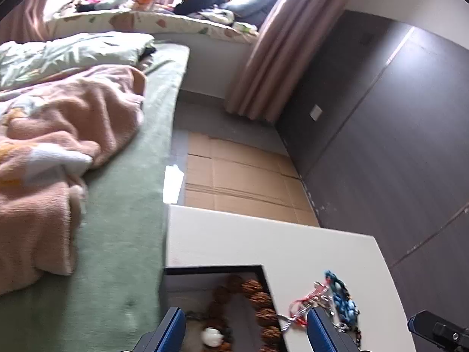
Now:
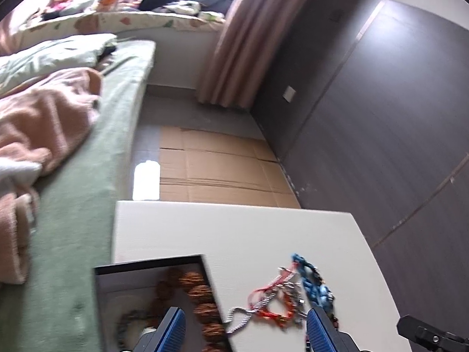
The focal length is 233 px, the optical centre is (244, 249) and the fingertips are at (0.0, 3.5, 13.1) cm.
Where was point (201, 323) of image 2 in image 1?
[261, 326]
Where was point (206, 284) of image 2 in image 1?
[266, 292]
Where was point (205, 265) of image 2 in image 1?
[264, 275]
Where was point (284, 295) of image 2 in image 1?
[319, 307]
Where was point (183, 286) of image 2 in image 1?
[245, 292]
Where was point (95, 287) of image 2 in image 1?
[159, 286]
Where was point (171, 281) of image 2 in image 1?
[231, 286]
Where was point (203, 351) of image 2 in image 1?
[260, 350]
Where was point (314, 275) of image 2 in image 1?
[343, 290]
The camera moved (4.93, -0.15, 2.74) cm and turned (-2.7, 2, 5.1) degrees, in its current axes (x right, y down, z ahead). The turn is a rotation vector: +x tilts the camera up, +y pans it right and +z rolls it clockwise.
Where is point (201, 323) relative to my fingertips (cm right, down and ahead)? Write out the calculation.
Same point in image 1: (261, 326)
Lens distortion: small
With the camera's turn undone = (261, 326) rotated by (2.7, -2, -5.1) degrees = (259, 312)
Shift in x = 259 - 201 = 58 px
Pixels from centre = 259 - 244 = 15 px
Depth = (focal length * move right - pixels from centre * move ahead) / shift = (233 * 4.93 - 15 * 2.74) / 58 = (1148.69 - 41.1) / 58 = 1107.59 / 58 = 19.1 cm
Right of the camera ≈ -3.6 cm
Down from the camera ≈ 6.4 cm
From the fingertips = (right, down, depth) - fingertips = (-3.6, 6.4, 19.1) - (0.0, 3.5, 13.1) = (-3.6, 2.9, 6.0) cm
Between the fingers? no
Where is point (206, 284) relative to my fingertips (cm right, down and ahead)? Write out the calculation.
Same point in image 1: (266, 292)
Lens distortion: small
With the camera's turn undone = (266, 292) rotated by (2.7, -2, -5.1) degrees = (261, 279)
Shift in x = 261 - 206 = 55 px
Pixels from centre = 261 - 244 = 17 px
Depth = (focal length * move right - pixels from centre * move ahead) / shift = (233 * 4.93 - 17 * 2.74) / 55 = (1148.69 - 46.58) / 55 = 1102.11 / 55 = 20.0 cm
Right of the camera = (x - centre x) * depth / focal length = (206 - 244) * 20.0 / 233 = -3.3 cm
Down from the camera = (y - centre y) * depth / focal length = (284 - 249) * 20.0 / 233 = 3.0 cm
From the fingertips = (right, down, depth) - fingertips = (-3.3, 3.0, 20.0) - (0.0, 3.5, 13.1) = (-3.3, -0.5, 6.9) cm
Between the fingers? no
